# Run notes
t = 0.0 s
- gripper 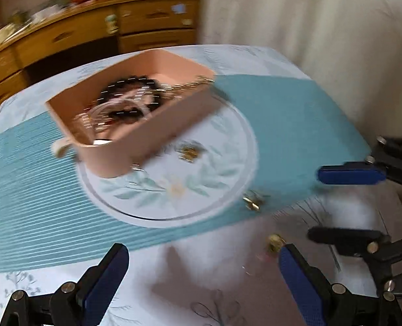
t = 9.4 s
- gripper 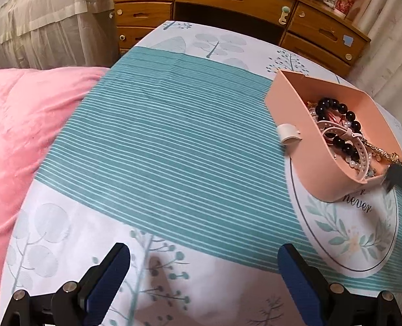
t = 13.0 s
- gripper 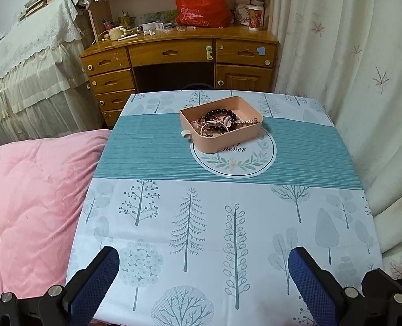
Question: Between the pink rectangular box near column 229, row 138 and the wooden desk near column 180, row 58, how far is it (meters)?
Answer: 0.835

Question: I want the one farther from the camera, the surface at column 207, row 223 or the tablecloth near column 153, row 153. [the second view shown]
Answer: tablecloth near column 153, row 153

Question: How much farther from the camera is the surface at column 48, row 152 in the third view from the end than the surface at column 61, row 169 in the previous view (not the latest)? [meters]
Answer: 0.039

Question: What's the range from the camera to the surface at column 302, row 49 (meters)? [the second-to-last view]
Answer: 0.701

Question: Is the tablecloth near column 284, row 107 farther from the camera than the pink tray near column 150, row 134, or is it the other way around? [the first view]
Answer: tablecloth

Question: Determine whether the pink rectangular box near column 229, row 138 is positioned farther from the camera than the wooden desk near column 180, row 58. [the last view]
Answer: No.

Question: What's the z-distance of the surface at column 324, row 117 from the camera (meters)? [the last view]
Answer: 0.556

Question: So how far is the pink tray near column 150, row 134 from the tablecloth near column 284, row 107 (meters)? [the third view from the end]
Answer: 0.205

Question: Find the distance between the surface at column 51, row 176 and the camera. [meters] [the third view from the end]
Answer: 0.178

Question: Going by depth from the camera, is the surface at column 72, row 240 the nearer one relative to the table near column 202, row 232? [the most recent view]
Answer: No.

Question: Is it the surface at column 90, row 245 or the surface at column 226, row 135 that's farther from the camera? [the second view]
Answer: surface at column 226, row 135

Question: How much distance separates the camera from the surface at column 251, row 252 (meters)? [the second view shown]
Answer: 0.139

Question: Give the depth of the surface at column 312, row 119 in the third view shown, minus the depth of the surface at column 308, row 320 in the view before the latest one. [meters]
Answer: 0.491

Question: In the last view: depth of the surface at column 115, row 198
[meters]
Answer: 0.393

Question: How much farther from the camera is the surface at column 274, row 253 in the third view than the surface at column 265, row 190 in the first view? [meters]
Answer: 0.117

